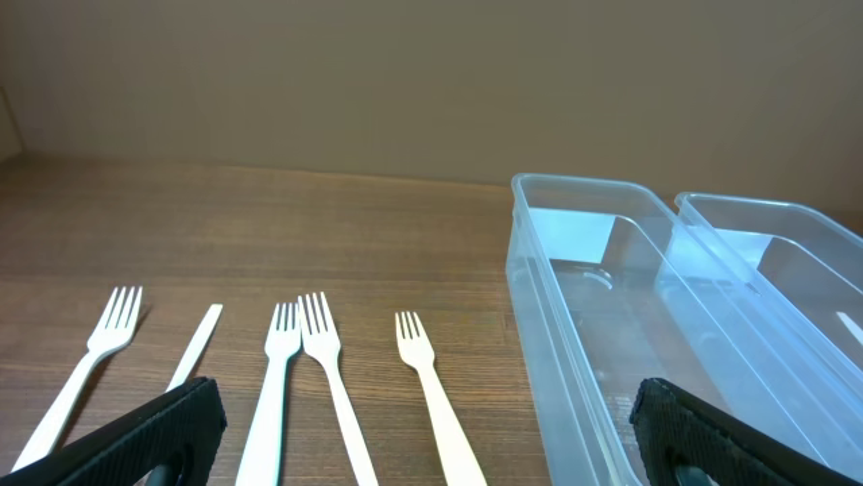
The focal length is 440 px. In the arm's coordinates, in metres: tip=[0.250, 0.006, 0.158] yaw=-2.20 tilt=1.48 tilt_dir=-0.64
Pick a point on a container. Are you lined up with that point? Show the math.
Container: pixel (637, 309)
Going straight down, the gripper lands: below the picture
Error right in the picture ≈ 0.208 m
Error up in the picture ≈ 0.254 m
Picture right, in the arm's axes = (cos(yaw), sin(yaw)) = (cos(-2.20), sin(-2.20)) = (-0.589, -0.808)
Picture up, in the arm's axes = (-sin(yaw), cos(yaw)) = (0.808, -0.589)
Move = error right × picture right + error up × picture up = 0.208 × (-0.589, -0.808) + 0.254 × (0.808, -0.589) = (0.083, -0.318) m
Target = tip + move = (0.250, 0.006) + (0.083, -0.318) = (0.333, -0.312) m
Distance to move = √(0.083² + (-0.318)²) = 0.329 m
Lined up (within 0.02 m)? 0.329 ≥ 0.02, so no
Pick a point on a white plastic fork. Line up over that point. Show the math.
White plastic fork: pixel (112, 335)
Going straight down, the gripper lands: below the picture
Error right in the picture ≈ -0.227 m
Error up in the picture ≈ 0.179 m
Picture right, in the arm's axes = (cos(yaw), sin(yaw)) = (cos(-2.20), sin(-2.20)) = (-0.589, -0.808)
Picture up, in the arm's axes = (-sin(yaw), cos(yaw)) = (0.808, -0.589)
Move = error right × picture right + error up × picture up = -0.227 × (-0.589, -0.808) + 0.179 × (0.808, -0.589) = (0.278, 0.078) m
Target = tip + move = (0.250, 0.006) + (0.278, 0.078) = (0.528, 0.084) m
Distance to move = √(0.278² + 0.078²) = 0.289 m
Lined up before moving (within 0.02 m)? 0.289 ≥ 0.02, so no
